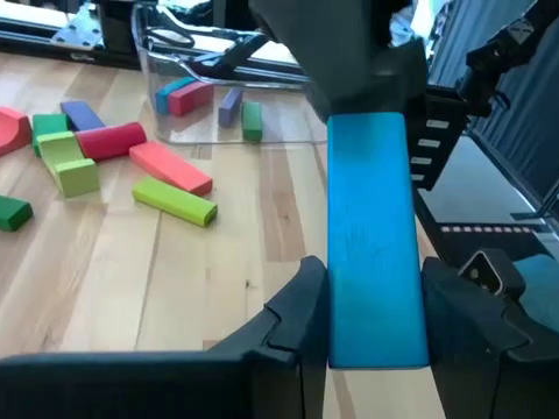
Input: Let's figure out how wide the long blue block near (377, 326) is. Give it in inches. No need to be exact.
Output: Approximately 1 in.
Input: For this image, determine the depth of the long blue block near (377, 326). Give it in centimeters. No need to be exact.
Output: It's about 9 cm away.
